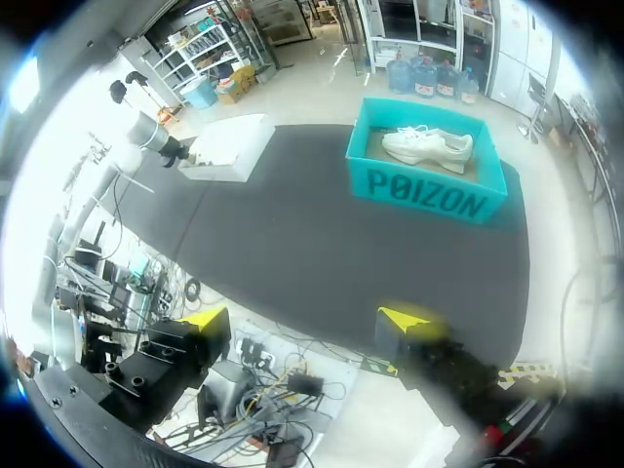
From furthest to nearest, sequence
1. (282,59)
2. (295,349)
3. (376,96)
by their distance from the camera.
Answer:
(282,59), (376,96), (295,349)

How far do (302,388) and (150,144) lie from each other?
1.353m

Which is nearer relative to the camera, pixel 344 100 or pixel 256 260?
pixel 256 260

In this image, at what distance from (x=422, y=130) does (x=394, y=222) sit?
0.312 meters

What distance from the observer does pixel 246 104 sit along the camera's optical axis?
2494 millimetres

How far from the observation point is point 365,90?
1899 mm

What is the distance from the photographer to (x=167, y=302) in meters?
1.551

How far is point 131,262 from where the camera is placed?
1.758 meters

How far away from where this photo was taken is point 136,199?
1039mm

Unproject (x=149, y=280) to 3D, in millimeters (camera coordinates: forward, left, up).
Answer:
(1638, 1597, -446)

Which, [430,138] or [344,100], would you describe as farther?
[344,100]

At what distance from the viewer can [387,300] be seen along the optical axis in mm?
443

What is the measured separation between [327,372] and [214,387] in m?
0.657

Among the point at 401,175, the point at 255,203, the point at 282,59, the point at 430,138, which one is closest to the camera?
the point at 401,175

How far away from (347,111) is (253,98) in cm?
159.7

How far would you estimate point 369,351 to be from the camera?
0.411 metres

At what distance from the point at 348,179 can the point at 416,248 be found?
0.282 m

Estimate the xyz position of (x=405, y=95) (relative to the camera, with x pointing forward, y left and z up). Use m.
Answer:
(1.708, -1.122, 1.594)

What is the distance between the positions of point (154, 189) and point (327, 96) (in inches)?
82.21

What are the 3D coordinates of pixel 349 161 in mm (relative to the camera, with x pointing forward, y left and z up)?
(441, -101, 172)

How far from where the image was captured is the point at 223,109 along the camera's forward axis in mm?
2681

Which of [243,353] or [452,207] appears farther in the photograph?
[243,353]

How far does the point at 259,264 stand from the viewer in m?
0.577
